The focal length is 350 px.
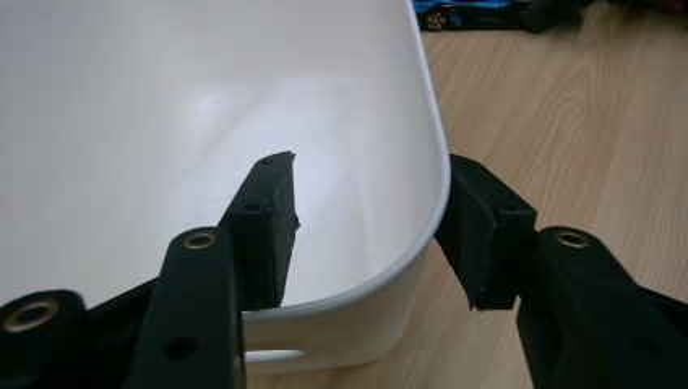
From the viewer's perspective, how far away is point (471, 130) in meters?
0.275

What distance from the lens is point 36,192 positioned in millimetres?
191

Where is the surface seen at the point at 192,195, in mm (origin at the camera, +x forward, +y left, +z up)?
(266, 115, 0)

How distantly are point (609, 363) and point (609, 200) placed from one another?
0.773 feet

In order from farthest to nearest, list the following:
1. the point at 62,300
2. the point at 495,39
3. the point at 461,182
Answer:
the point at 495,39
the point at 461,182
the point at 62,300

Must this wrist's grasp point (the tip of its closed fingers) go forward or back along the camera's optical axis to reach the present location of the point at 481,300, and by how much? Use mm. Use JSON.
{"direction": "back", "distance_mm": 24}

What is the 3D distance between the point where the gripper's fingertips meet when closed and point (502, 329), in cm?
15.6

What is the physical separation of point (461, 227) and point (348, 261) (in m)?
0.145

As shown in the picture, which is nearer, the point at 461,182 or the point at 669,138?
the point at 461,182

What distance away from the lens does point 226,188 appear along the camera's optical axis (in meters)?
0.266

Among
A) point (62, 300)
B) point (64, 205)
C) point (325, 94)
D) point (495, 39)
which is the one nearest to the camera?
point (62, 300)

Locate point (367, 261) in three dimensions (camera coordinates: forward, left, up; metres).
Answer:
(0.227, -0.015, -0.043)

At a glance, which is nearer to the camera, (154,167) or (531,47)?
(154,167)

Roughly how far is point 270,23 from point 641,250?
1.005ft

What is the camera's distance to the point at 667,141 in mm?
251

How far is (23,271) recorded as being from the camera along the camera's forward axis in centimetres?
17.6

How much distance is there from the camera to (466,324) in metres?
0.209

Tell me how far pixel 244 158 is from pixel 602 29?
34.1cm

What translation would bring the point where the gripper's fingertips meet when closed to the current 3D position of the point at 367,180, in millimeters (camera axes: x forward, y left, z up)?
(143, -12, 5)

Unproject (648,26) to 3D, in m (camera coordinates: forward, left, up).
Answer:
(0.316, -0.274, 0.152)

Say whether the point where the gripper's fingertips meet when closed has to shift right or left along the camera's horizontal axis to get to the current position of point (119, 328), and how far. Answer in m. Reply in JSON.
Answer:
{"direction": "left", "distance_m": 0.047}

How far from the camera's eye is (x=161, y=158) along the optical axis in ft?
0.880

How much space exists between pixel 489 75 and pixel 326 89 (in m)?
0.141

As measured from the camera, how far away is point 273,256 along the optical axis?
0.082 metres

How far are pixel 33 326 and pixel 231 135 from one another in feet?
0.816

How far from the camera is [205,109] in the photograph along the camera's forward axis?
0.998 feet

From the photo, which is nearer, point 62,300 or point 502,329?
point 62,300
